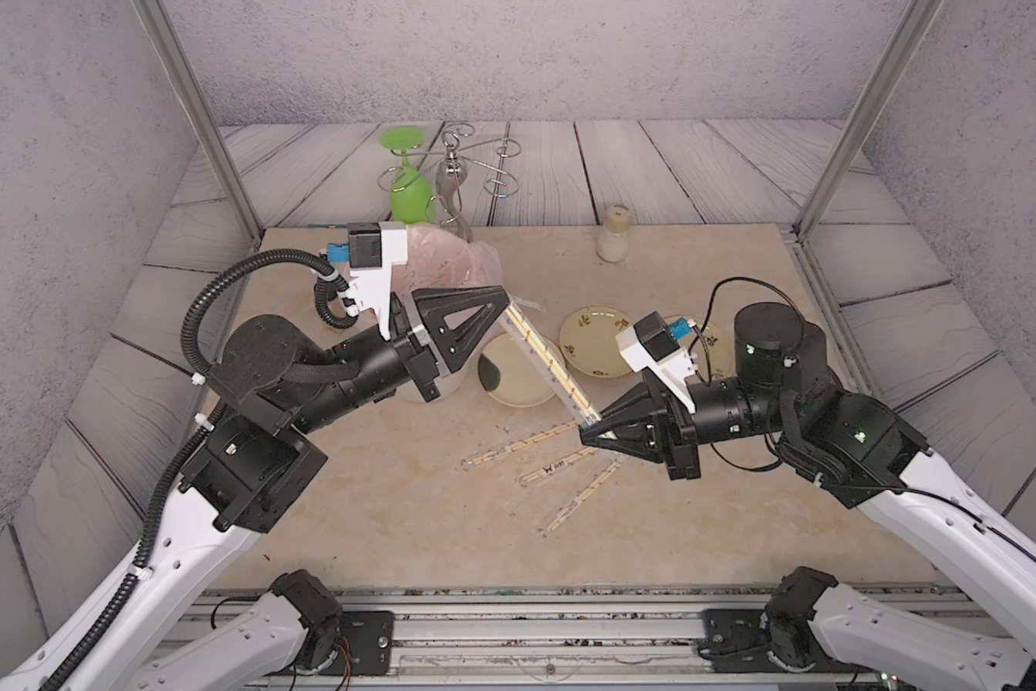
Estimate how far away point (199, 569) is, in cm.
42.2
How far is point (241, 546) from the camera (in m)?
0.439
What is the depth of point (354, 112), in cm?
107.0
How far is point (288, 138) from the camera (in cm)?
110.3
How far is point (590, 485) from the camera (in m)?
0.879
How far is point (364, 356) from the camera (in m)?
0.473
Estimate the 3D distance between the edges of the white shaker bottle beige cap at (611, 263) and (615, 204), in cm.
13.1
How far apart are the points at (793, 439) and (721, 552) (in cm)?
42.5
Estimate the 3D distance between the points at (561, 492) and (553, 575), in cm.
11.4
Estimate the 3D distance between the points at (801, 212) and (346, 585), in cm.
111.2
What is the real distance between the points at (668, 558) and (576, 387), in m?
0.435
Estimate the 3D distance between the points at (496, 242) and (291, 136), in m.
0.453
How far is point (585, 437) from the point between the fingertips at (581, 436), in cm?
0.7
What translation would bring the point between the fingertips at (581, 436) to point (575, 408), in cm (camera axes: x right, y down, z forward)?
-0.7, -3.1, -1.1
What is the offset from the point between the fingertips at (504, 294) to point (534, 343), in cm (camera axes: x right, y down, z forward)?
2.7, 4.5, 1.6
